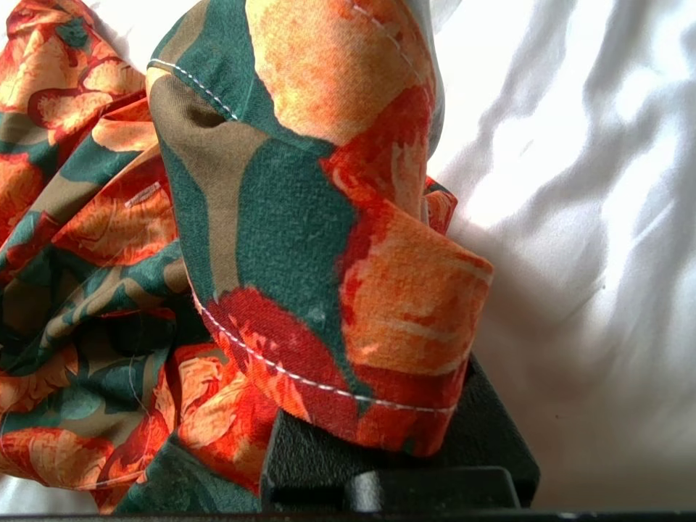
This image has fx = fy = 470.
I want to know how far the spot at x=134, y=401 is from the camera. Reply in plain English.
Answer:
It's 7.5 inches away.
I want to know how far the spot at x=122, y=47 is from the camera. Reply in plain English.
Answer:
It's 11.7 inches away.
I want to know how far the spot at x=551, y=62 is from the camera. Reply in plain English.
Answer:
It's 8.1 inches away.
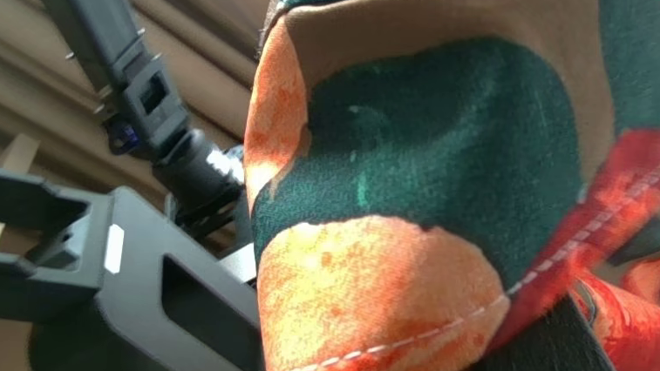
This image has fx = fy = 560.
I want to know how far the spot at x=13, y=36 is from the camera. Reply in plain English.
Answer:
It's 60.1 inches away.
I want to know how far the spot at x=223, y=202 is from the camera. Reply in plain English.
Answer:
It's 32.4 inches away.
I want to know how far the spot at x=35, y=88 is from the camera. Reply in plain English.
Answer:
It's 64.5 inches away.
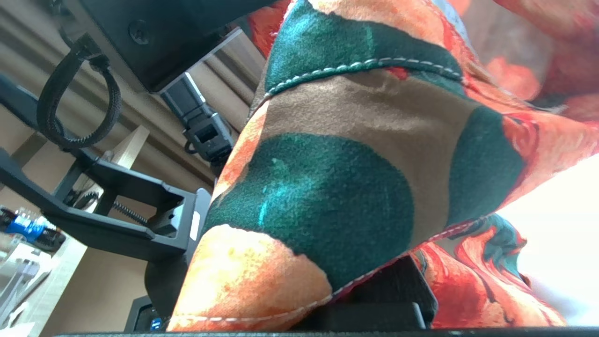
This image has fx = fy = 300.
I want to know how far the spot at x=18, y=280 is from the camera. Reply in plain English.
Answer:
It's 36.5 inches away.
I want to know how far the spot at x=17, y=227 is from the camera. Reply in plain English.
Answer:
It's 39.7 inches away.
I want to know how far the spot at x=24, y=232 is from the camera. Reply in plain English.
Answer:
It's 40.1 inches away.
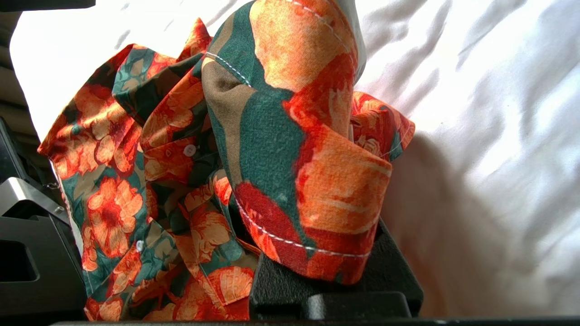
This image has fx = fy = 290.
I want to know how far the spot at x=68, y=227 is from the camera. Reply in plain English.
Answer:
It's 18.3 inches away.
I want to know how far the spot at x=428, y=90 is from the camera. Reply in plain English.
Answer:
It's 9.6 inches away.
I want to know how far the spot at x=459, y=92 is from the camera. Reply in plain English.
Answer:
It's 9.2 inches away.
